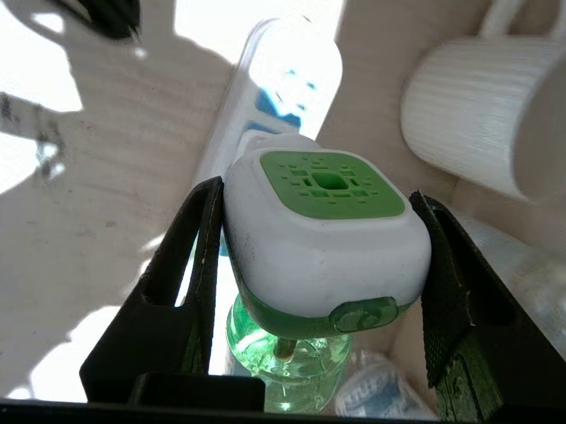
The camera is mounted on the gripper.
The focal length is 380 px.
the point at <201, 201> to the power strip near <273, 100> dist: 12 centimetres.
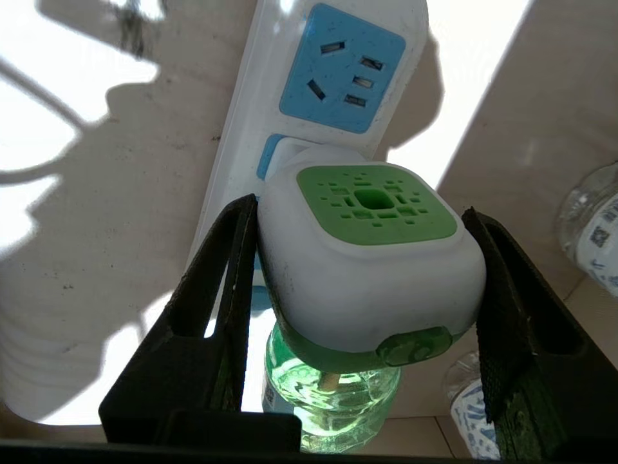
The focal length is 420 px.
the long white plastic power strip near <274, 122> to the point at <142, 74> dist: 6 centimetres.
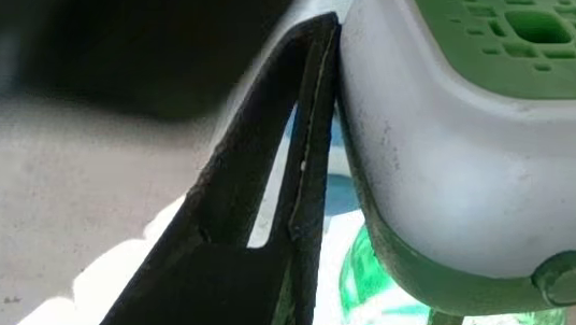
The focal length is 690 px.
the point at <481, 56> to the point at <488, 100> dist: 1 centimetre.
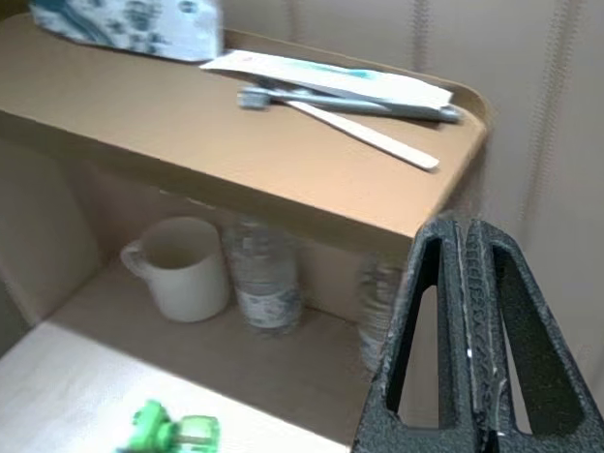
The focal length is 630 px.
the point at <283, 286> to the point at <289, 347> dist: 9 centimetres.
